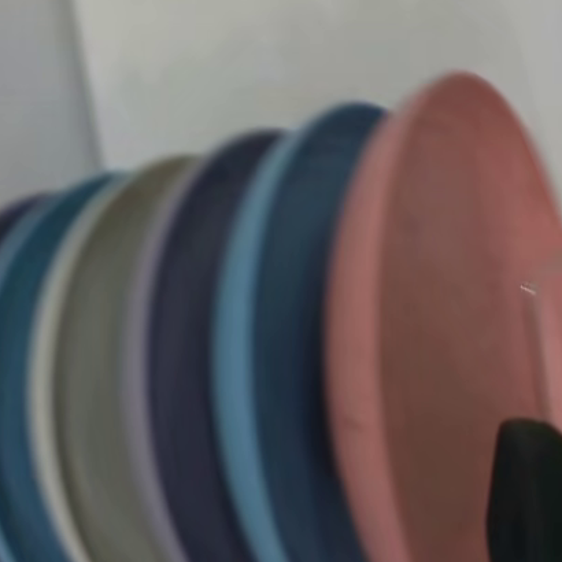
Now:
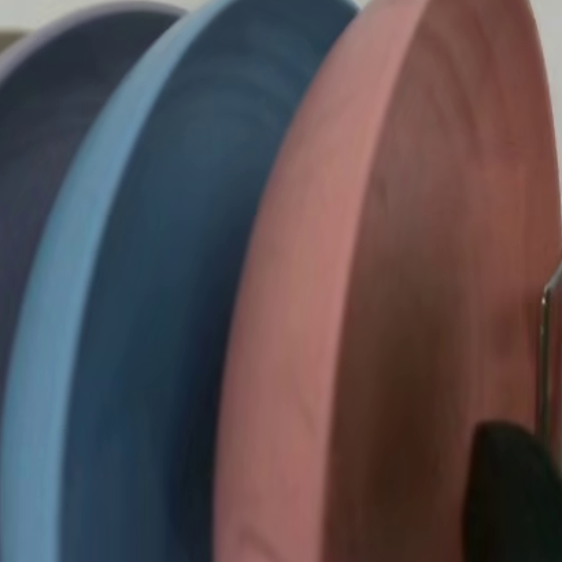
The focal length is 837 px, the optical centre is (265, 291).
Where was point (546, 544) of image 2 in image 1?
on the gripper
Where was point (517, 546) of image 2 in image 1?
on the gripper
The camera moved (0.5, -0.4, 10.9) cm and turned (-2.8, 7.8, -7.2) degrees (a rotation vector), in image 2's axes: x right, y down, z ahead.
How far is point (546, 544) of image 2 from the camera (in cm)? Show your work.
Match in image 1: it moves with the camera, so can't triangulate
Estimated depth ≈ 9.3 cm
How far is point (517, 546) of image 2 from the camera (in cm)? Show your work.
Match in image 1: it moves with the camera, so can't triangulate
Estimated depth ≈ 9.3 cm
